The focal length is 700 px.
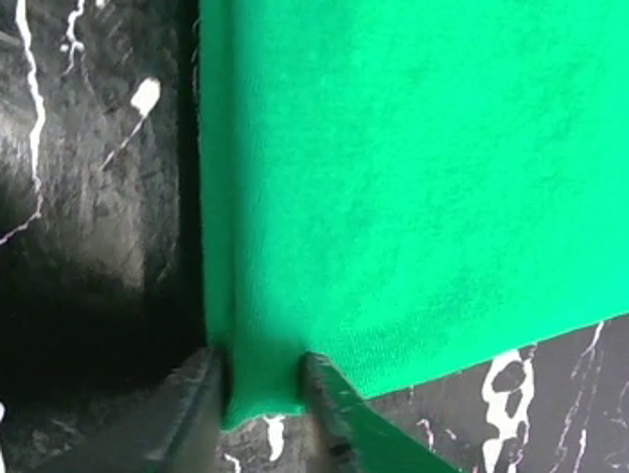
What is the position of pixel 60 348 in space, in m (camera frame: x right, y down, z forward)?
(-0.048, 0.021, 0.129)

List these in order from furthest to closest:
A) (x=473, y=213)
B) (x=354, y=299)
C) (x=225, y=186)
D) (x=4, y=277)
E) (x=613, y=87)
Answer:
(x=613, y=87) → (x=473, y=213) → (x=354, y=299) → (x=225, y=186) → (x=4, y=277)

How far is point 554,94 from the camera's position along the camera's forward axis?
0.639 ft

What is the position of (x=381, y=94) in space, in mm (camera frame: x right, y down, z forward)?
(15, -31, 158)

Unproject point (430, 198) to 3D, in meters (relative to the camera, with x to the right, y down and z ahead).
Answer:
(0.028, -0.009, 0.172)

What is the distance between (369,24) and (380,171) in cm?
3.2

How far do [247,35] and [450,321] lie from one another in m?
0.090

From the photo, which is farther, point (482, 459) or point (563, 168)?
point (482, 459)

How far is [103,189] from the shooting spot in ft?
0.422

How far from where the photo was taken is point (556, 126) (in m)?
0.197

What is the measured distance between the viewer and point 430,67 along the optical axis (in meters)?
0.166

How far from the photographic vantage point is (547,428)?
24.2cm

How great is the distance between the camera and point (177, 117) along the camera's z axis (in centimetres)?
13.5

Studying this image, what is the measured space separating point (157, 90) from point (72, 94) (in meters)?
0.016

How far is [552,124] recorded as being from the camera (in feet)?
0.644

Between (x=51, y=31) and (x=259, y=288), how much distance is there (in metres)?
0.062

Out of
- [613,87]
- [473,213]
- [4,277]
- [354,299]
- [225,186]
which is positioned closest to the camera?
[4,277]

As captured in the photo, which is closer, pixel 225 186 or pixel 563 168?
pixel 225 186

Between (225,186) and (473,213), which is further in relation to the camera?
(473,213)

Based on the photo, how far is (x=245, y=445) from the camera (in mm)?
162

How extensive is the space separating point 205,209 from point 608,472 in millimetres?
218

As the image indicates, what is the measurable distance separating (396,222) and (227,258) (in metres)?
0.044

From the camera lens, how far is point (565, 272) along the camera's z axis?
0.212m
